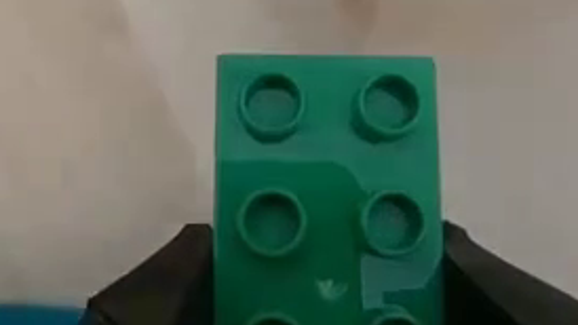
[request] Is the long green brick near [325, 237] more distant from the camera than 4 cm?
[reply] yes
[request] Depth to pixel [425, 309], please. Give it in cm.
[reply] The z-distance from the camera to pixel [425, 309] is 9.0 cm.
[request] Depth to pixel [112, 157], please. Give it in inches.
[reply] The range from the camera to pixel [112, 157] is 9.4 in.
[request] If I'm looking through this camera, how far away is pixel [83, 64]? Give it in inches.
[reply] The distance between the lens and pixel [83, 64] is 9.0 in.
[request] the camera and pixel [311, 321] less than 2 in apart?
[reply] no
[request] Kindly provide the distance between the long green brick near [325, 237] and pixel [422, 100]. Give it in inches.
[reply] Between the long green brick near [325, 237] and pixel [422, 100], the distance is 0.9 in.
